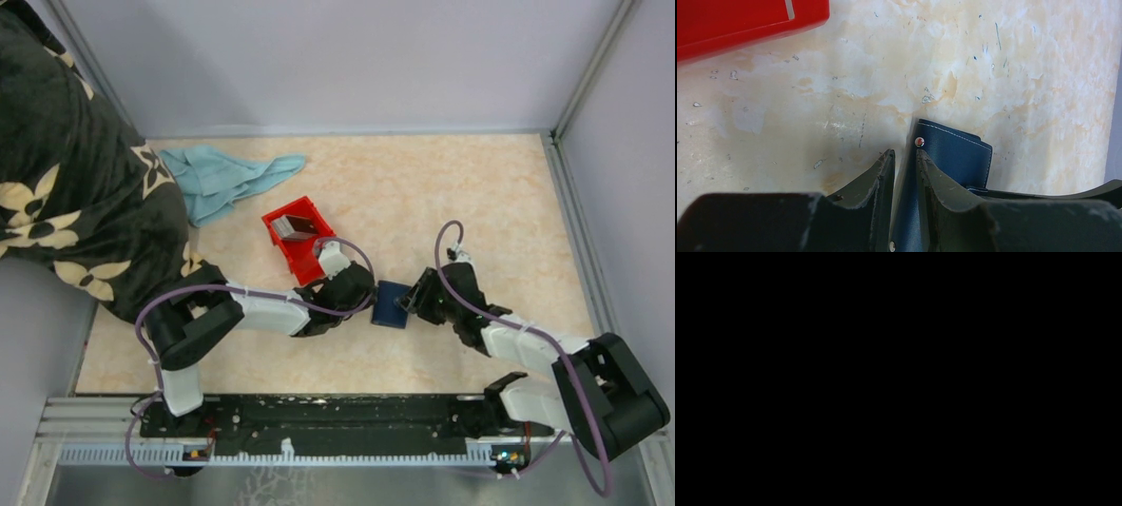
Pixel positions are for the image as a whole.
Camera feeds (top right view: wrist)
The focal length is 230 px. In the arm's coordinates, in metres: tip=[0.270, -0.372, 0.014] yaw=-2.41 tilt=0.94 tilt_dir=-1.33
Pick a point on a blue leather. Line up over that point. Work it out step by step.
Blue leather: pixel (950, 158)
Where the gripper would land: (896, 153)
Offset right in the image ~ 0.037 m
Offset up in the image ~ -0.005 m
Image right, in the arm's axes = (cos(yaw), sin(yaw)) = (cos(-2.41), sin(-2.41)) = (-0.744, -0.668)
Image up, in the arm's axes = (-sin(yaw), cos(yaw)) = (0.668, -0.744)
Move = offset right * image right + offset up * image up = 0.037 * (-0.744, -0.668) + (-0.005) * (0.668, -0.744) = (-0.031, -0.021) m
Target = tip + move = (0.270, -0.372) + (-0.031, -0.021) = (0.239, -0.393) m
Length of the move = sqrt((-0.031)**2 + (-0.021)**2) = 0.037 m
Lined up before the move (within 0.02 m)? 0.037 >= 0.02, so no
